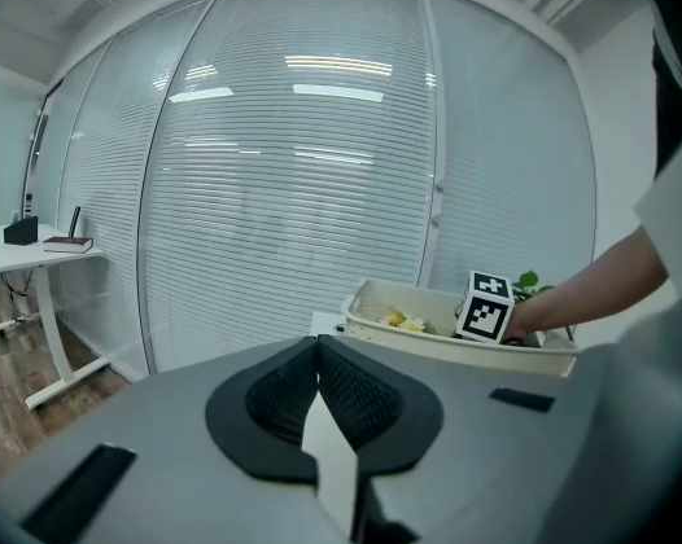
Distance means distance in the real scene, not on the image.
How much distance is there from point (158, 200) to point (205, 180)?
238mm

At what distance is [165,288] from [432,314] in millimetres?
919

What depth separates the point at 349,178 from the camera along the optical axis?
546 mm

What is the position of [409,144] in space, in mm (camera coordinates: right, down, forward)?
(225, -394, 528)

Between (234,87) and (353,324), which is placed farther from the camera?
(234,87)

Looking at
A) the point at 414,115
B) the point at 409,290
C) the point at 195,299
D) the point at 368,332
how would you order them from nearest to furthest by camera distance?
the point at 368,332
the point at 409,290
the point at 414,115
the point at 195,299

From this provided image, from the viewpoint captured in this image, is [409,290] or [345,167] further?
[345,167]

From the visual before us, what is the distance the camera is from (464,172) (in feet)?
1.814

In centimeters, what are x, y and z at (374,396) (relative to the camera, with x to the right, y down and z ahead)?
(1.4, 4.9, 7.2)

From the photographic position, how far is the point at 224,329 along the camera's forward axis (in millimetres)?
644

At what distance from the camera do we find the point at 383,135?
51.9 centimetres

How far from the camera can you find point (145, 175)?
497 mm

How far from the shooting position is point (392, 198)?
0.563m

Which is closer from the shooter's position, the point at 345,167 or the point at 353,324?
the point at 353,324

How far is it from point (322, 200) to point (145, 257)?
2.500 feet

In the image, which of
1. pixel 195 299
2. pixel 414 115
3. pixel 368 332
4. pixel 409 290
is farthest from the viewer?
pixel 195 299

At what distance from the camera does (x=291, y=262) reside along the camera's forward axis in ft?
1.953

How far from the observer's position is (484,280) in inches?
10.97

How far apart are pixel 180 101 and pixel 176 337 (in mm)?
989

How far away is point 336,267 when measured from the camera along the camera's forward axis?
0.602m

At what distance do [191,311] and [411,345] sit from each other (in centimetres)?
77.2

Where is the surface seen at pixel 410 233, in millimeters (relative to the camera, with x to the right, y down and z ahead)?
(216, -115, 587)

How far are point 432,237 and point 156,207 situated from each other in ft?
3.285
